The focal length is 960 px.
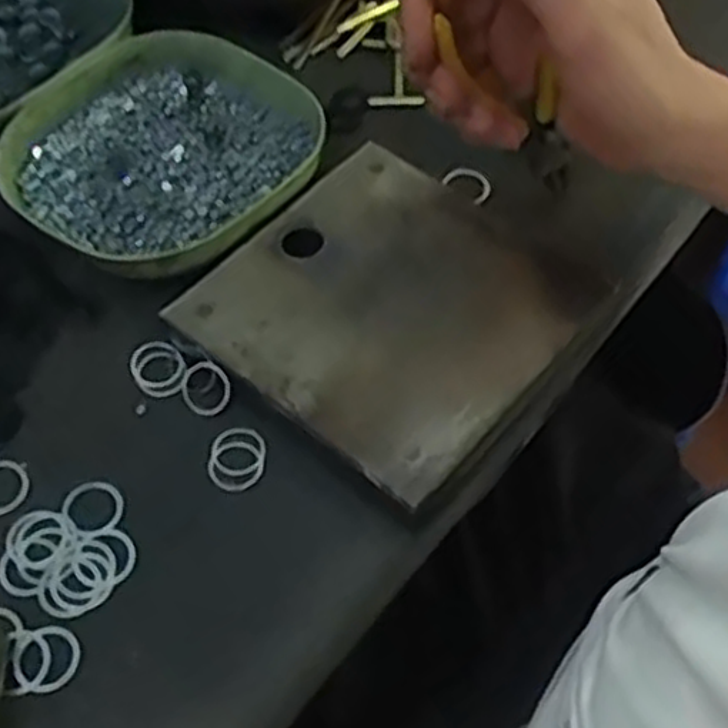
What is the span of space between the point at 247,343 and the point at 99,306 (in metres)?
0.081

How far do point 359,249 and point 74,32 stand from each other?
10.52 inches

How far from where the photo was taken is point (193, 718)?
0.350 m

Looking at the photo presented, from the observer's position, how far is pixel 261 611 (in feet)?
1.239

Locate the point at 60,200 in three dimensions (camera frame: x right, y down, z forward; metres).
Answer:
(-0.155, -0.083, 0.495)

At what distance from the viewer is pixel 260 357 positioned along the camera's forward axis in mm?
419

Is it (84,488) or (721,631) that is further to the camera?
(84,488)

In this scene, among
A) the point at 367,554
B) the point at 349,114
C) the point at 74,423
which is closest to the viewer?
the point at 367,554

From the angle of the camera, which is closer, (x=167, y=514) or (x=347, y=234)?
(x=167, y=514)

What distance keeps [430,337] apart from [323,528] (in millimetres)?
97

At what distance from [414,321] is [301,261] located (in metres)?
0.062

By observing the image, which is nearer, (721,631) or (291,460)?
(721,631)

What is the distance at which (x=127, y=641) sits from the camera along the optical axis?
14.58 inches

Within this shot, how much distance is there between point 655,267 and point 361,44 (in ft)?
0.725

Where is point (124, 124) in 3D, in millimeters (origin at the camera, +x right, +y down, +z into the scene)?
(-130, -130, 528)

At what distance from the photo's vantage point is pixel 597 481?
2.074 ft

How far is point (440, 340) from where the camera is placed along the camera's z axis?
423 mm

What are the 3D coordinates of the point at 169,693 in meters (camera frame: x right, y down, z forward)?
(-0.073, 0.123, 0.357)

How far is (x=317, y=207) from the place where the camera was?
47.9 cm

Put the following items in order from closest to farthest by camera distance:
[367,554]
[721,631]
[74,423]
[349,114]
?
1. [721,631]
2. [367,554]
3. [74,423]
4. [349,114]

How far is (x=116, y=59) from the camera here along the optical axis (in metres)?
0.529

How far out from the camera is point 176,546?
39.7 cm

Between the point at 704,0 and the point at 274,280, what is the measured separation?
35.5 centimetres
